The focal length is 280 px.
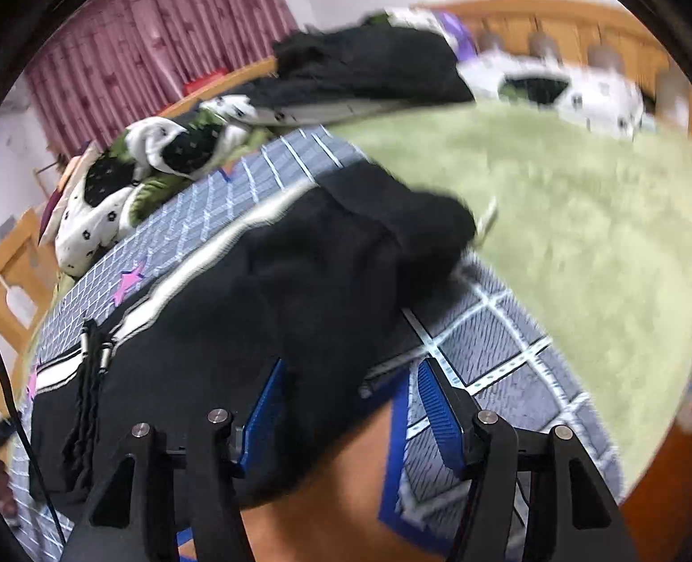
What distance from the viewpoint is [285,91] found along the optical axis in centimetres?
52.2

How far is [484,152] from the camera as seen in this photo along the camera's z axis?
0.285 metres

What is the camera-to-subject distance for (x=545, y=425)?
87 millimetres

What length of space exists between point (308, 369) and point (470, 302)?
9.6cm

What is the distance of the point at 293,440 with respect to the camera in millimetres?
109

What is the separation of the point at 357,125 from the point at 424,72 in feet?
0.666

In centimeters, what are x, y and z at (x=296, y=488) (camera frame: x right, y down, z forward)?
(-2.6, 10.3, 10.7)

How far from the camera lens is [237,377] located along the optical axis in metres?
0.144

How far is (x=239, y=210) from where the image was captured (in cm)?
36.6

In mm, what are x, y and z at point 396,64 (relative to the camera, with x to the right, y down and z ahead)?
(105, -474, 452)

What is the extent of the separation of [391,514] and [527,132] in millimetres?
478

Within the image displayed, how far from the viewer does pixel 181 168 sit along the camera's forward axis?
0.519m

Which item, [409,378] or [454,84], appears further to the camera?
[454,84]

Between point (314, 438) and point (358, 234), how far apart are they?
0.104m

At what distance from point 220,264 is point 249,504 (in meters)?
0.176

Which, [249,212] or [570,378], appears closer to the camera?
[570,378]

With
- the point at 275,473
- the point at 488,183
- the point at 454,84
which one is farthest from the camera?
the point at 454,84

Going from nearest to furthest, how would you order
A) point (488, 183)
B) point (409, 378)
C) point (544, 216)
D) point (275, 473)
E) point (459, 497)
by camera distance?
point (459, 497), point (275, 473), point (409, 378), point (544, 216), point (488, 183)

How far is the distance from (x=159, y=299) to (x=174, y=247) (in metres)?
0.152

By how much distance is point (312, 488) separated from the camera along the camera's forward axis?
106 mm

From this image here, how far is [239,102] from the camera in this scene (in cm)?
54.1

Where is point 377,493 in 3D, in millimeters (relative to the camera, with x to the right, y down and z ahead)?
(14, 95, 96)

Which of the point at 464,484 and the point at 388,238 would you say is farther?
the point at 388,238
